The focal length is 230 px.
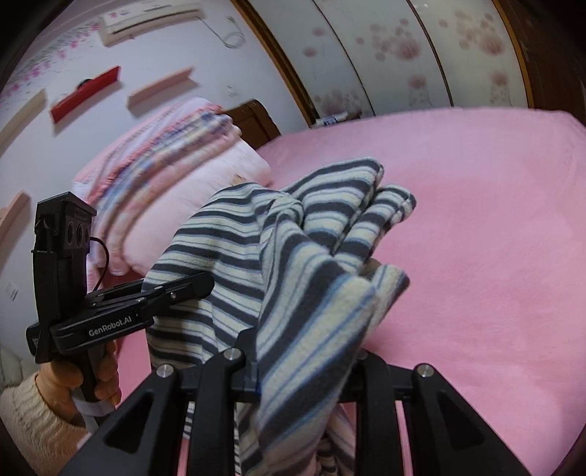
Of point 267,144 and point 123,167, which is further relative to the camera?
point 267,144

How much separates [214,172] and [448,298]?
2.368ft

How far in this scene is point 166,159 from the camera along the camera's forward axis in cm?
56.3

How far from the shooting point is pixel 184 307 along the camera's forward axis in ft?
0.519

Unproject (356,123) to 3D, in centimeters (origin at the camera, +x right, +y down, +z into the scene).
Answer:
(35.5, -72.4, 108.5)

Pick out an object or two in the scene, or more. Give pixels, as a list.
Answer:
- striped garment (293, 249)

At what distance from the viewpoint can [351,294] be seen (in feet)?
0.223

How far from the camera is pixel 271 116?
167.4 centimetres

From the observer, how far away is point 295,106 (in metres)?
1.868

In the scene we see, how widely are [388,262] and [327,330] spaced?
294mm

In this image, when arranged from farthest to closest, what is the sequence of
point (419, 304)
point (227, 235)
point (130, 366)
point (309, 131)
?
point (309, 131) → point (130, 366) → point (419, 304) → point (227, 235)

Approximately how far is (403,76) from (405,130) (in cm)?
100.8

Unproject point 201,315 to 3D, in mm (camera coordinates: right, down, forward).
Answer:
(-72, 50, 159)

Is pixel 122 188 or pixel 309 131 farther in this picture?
pixel 309 131

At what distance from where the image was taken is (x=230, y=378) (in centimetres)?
6.8

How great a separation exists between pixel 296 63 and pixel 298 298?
7.585ft

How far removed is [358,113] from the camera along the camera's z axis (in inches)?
60.82

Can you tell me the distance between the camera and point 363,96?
1.507m
